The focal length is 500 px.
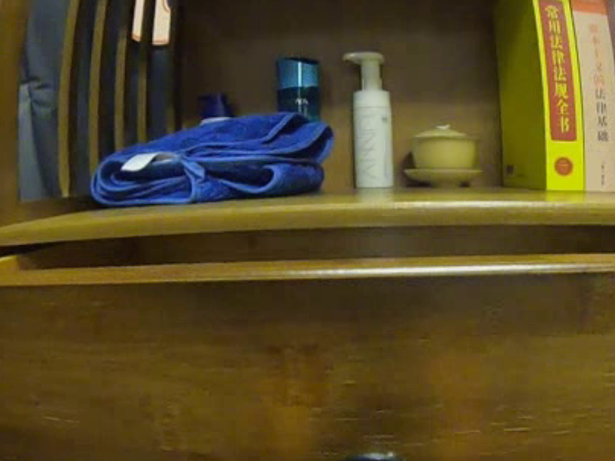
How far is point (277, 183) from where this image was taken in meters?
0.412

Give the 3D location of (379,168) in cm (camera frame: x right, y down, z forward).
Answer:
(9.1, -9.4, 63.5)

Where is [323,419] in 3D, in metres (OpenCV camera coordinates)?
(0.004, 0.075, 0.163)

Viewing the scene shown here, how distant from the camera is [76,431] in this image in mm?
178

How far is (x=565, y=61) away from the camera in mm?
440

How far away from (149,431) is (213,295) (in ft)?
0.230

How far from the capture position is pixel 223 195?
1.352ft

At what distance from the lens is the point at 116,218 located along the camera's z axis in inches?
12.85

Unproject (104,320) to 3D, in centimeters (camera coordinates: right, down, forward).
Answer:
(-7.6, 3.6, 17.2)

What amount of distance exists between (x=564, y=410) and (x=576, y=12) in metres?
0.484

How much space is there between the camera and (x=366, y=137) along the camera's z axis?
63.0cm

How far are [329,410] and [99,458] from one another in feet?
0.342

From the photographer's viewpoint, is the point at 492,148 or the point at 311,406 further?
the point at 492,148

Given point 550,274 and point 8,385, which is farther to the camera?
point 8,385

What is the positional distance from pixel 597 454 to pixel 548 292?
8.2 cm

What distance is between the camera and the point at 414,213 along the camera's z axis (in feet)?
0.921

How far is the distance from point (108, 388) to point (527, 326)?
157mm

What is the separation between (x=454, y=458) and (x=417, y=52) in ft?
2.090

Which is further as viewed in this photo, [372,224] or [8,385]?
[372,224]

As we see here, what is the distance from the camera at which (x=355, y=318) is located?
15.9 cm

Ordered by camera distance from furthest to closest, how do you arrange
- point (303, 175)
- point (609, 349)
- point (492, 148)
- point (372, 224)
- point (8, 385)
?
point (492, 148), point (303, 175), point (372, 224), point (8, 385), point (609, 349)

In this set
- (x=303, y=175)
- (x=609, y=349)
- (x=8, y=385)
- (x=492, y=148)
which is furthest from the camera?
(x=492, y=148)

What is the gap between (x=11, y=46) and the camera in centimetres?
33.5
